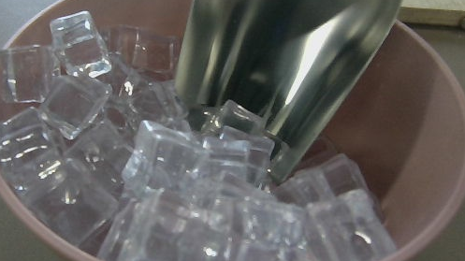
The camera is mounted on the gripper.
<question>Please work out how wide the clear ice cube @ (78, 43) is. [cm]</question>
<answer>2.4cm</answer>
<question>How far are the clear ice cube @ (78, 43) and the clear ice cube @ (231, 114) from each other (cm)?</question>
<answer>8.6cm</answer>
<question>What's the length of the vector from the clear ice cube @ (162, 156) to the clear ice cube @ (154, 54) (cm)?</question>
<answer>9.8cm</answer>
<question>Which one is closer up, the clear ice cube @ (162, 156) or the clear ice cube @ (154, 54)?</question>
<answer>The clear ice cube @ (162, 156)</answer>
